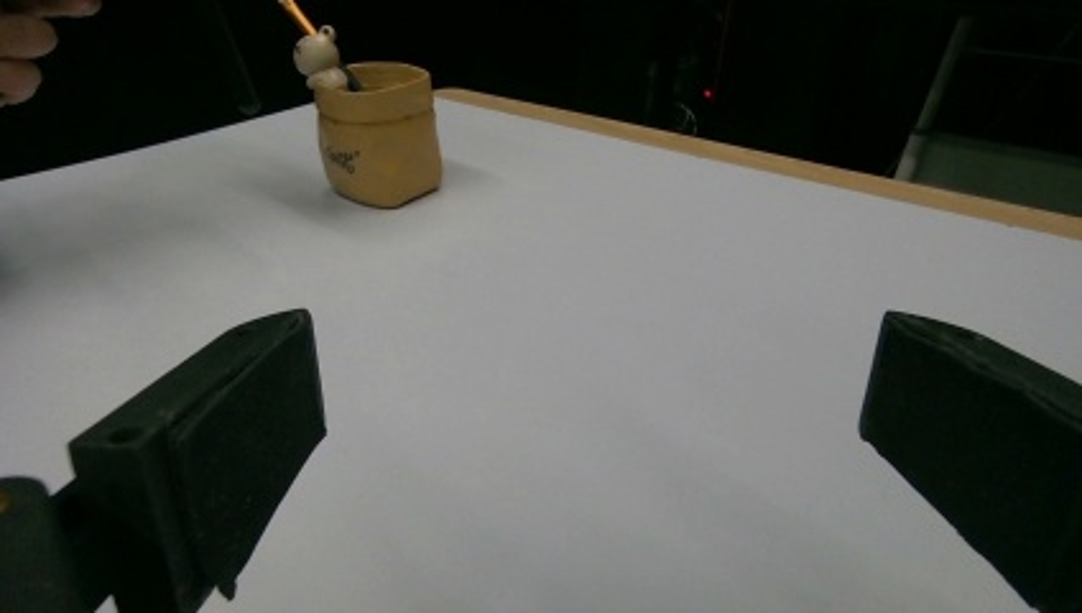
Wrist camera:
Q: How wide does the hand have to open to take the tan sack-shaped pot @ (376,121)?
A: ~7.6 centimetres.
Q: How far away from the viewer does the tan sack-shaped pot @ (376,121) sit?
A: ~33.6 centimetres.
